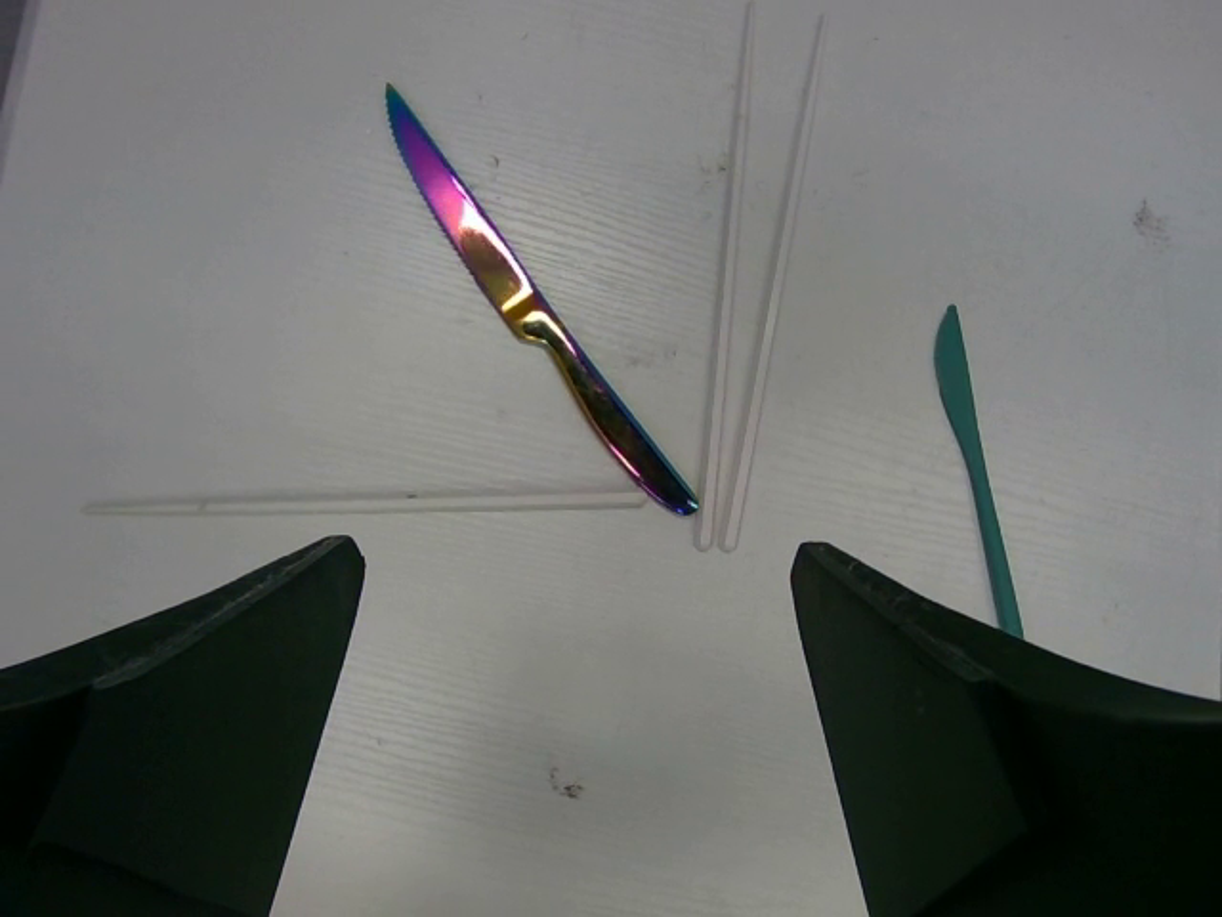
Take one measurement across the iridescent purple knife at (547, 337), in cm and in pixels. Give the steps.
Real size ≈ 20.0 cm
Endpoints: (390, 123), (676, 513)
Size in the image = √((676 - 390)² + (513 - 123)²) = 484 px
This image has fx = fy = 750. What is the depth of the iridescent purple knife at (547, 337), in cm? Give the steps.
Depth = focal length · real size / size in the image = 750 · 20.0 / 484 = 31.0 cm
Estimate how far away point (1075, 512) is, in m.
0.326
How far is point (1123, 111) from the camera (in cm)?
32.2
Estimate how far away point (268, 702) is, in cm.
11.0
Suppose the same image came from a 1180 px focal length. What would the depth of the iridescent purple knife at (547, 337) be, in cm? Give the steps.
Depth = focal length · real size / size in the image = 1180 · 20.0 / 484 = 48.8 cm
